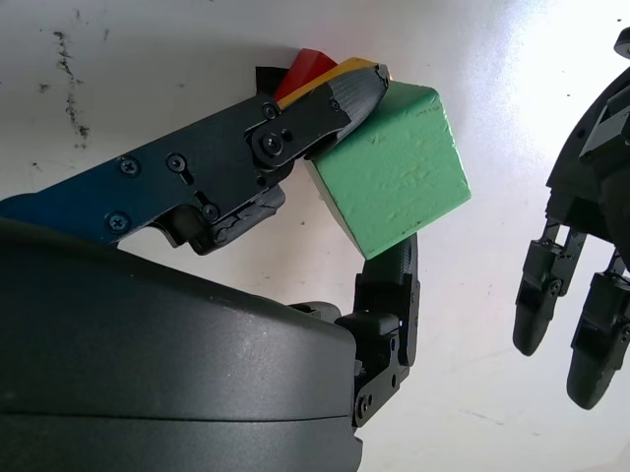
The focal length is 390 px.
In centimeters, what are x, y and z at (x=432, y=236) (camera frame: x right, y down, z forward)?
(9.5, 0.0, 33.4)

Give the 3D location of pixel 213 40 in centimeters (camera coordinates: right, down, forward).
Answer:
(-6.5, -11.6, 22.6)

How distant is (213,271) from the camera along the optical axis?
30.6cm

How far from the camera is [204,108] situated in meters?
0.24

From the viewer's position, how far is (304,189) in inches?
11.45

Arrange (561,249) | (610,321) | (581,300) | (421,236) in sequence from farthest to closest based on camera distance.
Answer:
1. (581,300)
2. (421,236)
3. (561,249)
4. (610,321)

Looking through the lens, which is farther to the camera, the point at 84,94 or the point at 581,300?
the point at 581,300

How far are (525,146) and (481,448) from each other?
43.6 centimetres

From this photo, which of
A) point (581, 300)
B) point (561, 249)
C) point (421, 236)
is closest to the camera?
point (561, 249)

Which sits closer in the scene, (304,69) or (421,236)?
(304,69)

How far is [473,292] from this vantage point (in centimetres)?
38.0

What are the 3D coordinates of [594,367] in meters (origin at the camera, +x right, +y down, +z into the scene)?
(0.152, 0.073, 0.215)

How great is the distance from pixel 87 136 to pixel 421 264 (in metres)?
0.27

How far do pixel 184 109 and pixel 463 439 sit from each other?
52.2 centimetres

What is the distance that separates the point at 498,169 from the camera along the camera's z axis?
1.046ft

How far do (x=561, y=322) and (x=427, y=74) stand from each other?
335 mm

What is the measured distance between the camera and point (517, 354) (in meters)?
0.45

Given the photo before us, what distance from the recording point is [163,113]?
0.787 ft

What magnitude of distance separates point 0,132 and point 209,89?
0.12 metres

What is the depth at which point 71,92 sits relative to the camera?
0.732ft

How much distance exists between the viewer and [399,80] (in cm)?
26.2

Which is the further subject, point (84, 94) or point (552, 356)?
point (552, 356)

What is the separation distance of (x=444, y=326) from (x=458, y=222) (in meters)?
0.12
